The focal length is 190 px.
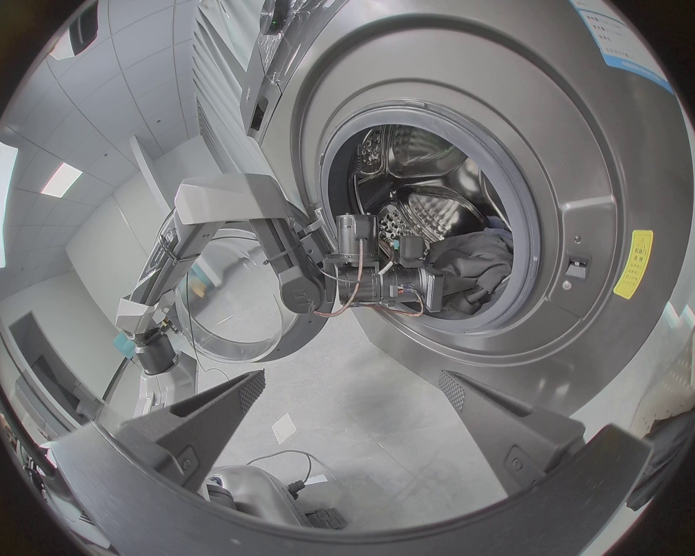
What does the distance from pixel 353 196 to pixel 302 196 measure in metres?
0.10

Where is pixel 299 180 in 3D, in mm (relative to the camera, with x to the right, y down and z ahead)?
(-93, -187, 331)

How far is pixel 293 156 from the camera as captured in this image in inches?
11.23

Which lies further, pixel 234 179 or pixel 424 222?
pixel 424 222

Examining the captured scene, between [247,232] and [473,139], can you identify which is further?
[247,232]

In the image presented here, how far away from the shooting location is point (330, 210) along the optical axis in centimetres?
32.1

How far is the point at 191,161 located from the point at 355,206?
4.53 m

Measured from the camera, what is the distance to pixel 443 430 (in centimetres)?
36.3

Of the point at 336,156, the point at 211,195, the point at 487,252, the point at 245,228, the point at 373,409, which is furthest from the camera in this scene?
the point at 373,409

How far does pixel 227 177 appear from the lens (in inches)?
7.44

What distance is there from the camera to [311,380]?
675 mm

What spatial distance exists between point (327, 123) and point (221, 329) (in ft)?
1.64

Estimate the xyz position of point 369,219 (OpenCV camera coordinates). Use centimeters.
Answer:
(2.7, -7.1, 22.6)

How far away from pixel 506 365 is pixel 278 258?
1.125 feet

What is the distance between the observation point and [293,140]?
25.3 cm

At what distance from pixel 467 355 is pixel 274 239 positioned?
33.8 centimetres

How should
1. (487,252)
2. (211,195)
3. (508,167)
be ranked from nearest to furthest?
(508,167)
(211,195)
(487,252)

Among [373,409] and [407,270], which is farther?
[373,409]

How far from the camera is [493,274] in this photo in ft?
0.80

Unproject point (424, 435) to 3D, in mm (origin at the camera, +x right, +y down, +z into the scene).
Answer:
(197, 408, 373)

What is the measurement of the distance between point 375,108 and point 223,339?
56.7 cm

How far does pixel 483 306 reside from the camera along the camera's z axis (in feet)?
0.75

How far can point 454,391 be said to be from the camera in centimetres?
8.1
